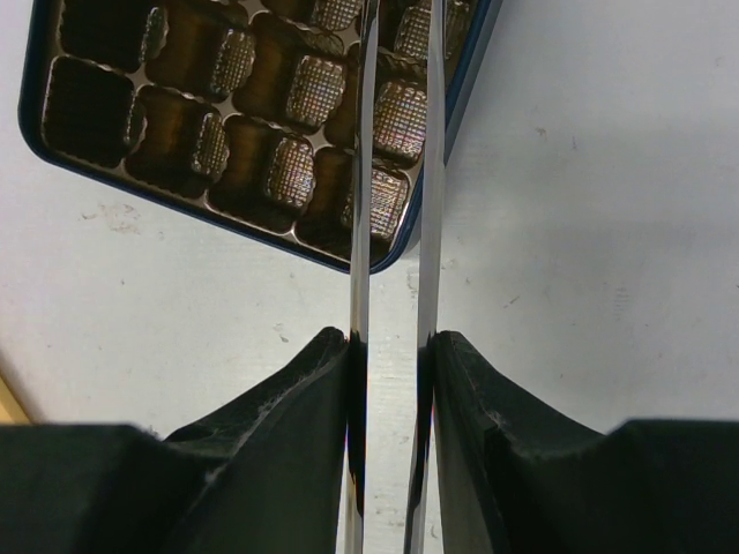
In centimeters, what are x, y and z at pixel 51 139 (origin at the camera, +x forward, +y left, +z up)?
(23.5, 14.4, 6.3)

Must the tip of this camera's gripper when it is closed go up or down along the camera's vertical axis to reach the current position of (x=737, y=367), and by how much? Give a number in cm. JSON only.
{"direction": "down", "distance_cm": 2.6}

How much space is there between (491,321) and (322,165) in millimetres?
115

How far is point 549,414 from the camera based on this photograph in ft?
0.27

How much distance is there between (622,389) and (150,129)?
262 mm

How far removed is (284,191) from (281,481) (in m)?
0.21

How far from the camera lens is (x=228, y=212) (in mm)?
224

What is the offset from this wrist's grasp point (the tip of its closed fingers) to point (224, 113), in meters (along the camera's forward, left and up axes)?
(0.066, 0.067, 0.087)

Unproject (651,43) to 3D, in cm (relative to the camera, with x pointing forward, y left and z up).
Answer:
(21.6, -12.7, 10.5)

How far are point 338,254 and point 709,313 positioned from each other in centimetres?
17.9

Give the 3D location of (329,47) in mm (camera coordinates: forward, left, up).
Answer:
(220, 17, 100)

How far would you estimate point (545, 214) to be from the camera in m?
0.24

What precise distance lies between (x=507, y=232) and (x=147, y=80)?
0.18 meters

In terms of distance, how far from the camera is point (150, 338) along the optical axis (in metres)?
0.30

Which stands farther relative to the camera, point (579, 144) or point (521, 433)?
point (579, 144)

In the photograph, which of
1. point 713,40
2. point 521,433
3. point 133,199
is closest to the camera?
point 521,433

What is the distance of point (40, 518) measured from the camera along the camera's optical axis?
31 mm

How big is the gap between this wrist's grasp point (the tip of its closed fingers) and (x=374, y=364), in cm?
12.8

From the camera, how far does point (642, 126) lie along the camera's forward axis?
22.3 cm

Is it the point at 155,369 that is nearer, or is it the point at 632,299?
the point at 632,299

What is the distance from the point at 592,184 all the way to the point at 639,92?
0.148ft

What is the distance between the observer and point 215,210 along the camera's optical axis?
22.4cm

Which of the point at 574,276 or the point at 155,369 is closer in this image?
the point at 574,276

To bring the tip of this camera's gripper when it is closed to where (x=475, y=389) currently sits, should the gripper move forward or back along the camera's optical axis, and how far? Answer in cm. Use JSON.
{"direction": "back", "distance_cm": 5.6}

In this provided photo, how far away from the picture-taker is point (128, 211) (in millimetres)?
293

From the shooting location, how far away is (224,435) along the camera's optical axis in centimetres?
7.2

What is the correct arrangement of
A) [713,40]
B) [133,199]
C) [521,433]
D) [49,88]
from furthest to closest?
[133,199] → [49,88] → [713,40] → [521,433]
